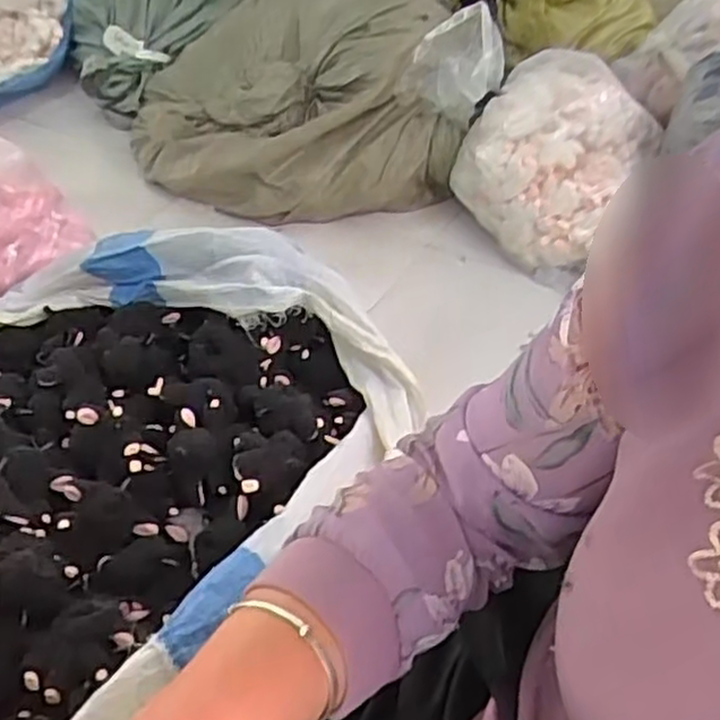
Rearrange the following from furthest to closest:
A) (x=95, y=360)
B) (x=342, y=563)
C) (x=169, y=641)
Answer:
1. (x=95, y=360)
2. (x=169, y=641)
3. (x=342, y=563)

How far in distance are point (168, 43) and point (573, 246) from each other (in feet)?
4.02

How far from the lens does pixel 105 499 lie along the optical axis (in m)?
1.01

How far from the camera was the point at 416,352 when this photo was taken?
1.35 m

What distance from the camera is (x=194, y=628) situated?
0.75m

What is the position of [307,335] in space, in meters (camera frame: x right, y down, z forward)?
(-0.079, -0.036, 1.154)

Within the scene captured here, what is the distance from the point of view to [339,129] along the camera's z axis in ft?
5.09

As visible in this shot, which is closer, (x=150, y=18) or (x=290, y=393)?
(x=290, y=393)

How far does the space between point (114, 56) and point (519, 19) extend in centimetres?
98.8

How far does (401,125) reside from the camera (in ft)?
5.16

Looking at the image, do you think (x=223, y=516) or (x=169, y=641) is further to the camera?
(x=223, y=516)

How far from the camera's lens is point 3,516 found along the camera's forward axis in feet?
3.23

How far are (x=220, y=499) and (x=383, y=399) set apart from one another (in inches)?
10.58

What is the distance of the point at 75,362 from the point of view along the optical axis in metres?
1.15

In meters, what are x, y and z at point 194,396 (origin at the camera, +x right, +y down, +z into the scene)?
(-0.241, 0.053, 1.120)

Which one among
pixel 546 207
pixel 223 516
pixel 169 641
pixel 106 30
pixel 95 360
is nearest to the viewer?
pixel 169 641

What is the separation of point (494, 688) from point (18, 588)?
2.080 feet

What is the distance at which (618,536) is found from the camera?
309 mm

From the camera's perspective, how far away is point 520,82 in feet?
4.70

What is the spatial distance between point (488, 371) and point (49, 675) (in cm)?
82.1

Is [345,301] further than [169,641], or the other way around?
[345,301]

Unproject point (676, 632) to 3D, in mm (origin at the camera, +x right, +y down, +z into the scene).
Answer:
(115, 99, 280)

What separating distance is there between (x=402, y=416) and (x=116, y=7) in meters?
1.53
